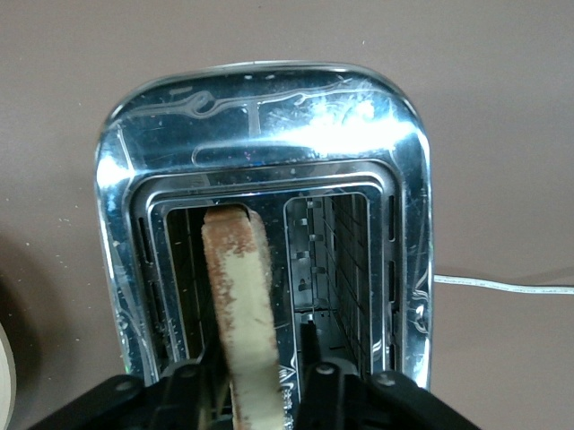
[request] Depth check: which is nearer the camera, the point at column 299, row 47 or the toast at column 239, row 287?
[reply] the toast at column 239, row 287
